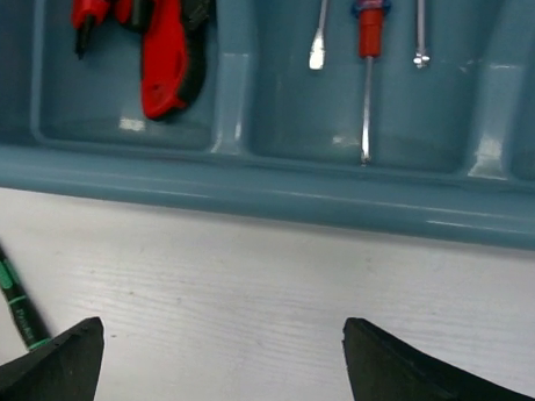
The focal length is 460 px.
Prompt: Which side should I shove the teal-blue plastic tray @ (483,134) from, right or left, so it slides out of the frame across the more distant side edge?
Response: Right

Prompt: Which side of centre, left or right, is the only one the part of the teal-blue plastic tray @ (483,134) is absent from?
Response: Left

